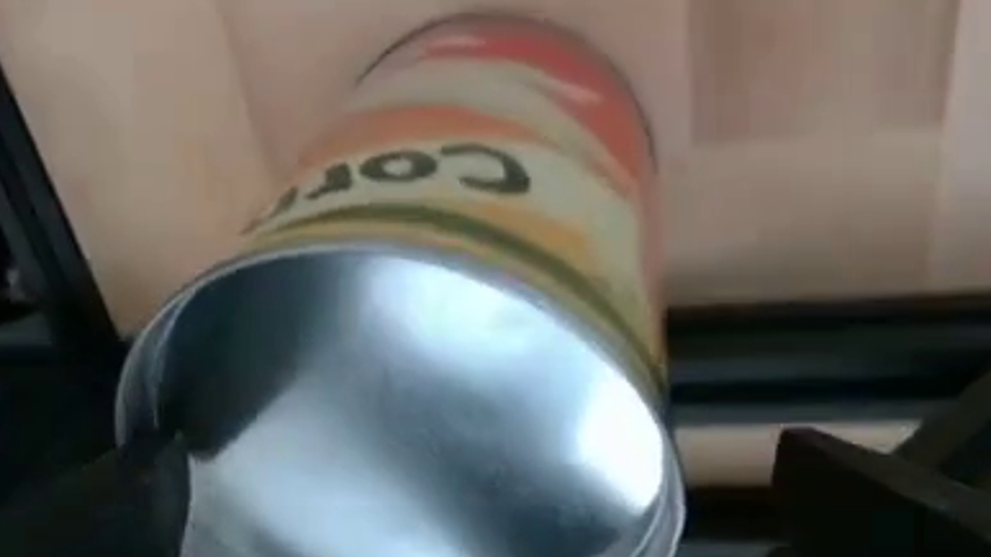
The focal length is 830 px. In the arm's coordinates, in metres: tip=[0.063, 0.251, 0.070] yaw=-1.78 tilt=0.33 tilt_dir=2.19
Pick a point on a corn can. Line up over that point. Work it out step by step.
Corn can: pixel (424, 414)
Where the gripper would land: (498, 447)
Error right in the picture ≈ -0.010 m
Error up in the picture ≈ 0.004 m
Picture right, in the arm's axes = (cos(yaw), sin(yaw)) = (cos(-1.78), sin(-1.78)) = (-0.208, -0.978)
Picture up, in the arm's axes = (-sin(yaw), cos(yaw)) = (0.978, -0.208)
Move = error right × picture right + error up × picture up = -0.010 × (-0.208, -0.978) + 0.004 × (0.978, -0.208) = (0.006, 0.009) m
New position = tip + move = (0.063, 0.251) + (0.006, 0.009) = (0.069, 0.260) m
Length of the move = √(0.006² + 0.009²) = 0.011 m
Lined up before the move (within 0.02 m)? 0.011 < 0.02, so yes
